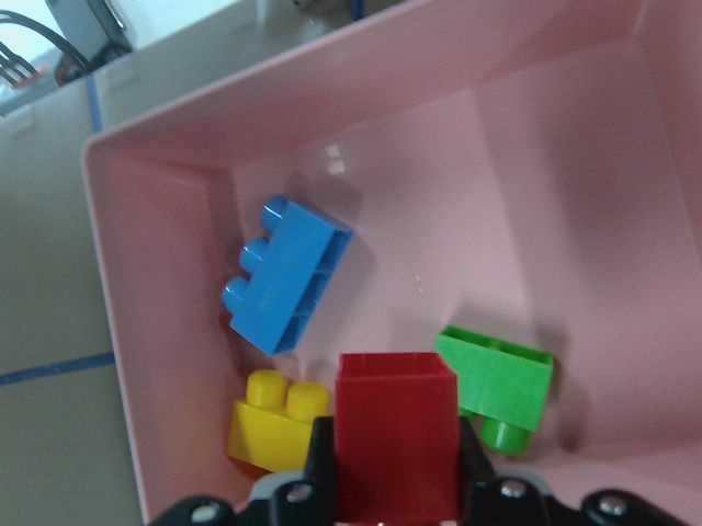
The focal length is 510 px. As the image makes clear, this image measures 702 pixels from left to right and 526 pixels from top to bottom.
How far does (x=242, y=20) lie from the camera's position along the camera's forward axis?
388 millimetres

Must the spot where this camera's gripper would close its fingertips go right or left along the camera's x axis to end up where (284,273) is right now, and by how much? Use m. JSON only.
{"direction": "left", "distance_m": 0.056}

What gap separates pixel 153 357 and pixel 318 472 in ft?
0.700

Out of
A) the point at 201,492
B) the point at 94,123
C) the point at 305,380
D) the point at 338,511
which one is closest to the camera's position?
the point at 338,511

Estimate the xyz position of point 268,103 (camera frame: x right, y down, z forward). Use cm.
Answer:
(-4.6, -8.6, 27.6)

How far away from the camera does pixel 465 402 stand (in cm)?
29.0

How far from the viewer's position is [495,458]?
1.009 feet

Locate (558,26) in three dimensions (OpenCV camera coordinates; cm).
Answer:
(10.7, -12.3, 26.5)

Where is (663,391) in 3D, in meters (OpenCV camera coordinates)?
(0.169, 0.070, 0.277)

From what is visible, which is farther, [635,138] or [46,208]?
[46,208]

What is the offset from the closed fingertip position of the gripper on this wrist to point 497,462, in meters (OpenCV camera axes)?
(0.075, 0.063, 0.147)

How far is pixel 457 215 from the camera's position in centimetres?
32.1

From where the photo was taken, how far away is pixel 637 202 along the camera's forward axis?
0.927 ft

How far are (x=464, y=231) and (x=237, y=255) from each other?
16.7cm

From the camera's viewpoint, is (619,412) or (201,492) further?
(201,492)

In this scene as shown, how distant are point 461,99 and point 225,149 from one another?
15.3cm

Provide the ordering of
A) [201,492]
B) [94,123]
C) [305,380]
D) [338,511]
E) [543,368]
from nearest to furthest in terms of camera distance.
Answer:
[338,511], [543,368], [201,492], [305,380], [94,123]

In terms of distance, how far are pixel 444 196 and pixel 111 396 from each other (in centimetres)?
32.6

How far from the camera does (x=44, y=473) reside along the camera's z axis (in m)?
0.463

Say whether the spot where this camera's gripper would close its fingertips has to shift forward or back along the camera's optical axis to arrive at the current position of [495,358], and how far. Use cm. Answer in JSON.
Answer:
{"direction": "forward", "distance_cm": 12.7}

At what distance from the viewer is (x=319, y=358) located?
14.02 inches

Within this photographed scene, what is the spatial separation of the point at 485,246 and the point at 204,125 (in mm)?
180

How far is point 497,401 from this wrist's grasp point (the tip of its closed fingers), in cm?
14.3

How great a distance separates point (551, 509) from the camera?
112 mm

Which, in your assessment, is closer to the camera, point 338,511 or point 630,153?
point 338,511

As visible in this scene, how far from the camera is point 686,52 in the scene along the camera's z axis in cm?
24.7

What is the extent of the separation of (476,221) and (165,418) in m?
0.222
